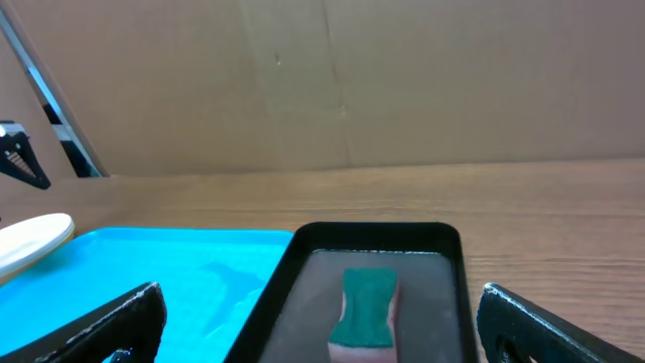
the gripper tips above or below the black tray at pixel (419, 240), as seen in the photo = below
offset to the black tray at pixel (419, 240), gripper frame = right by 0.113 m, then down by 0.147 m, then forward by 0.241 m
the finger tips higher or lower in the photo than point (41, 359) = higher
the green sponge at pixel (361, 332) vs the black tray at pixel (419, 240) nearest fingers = green sponge
